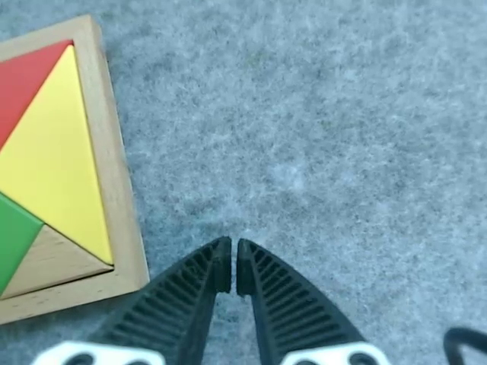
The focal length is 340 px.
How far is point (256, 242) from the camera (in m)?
0.138
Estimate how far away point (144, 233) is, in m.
0.144
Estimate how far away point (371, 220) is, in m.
0.135
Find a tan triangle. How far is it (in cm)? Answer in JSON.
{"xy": [55, 261], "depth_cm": 13.5}
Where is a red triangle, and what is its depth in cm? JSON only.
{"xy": [24, 72], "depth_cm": 14.9}
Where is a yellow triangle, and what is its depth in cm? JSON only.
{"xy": [48, 171], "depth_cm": 14.1}
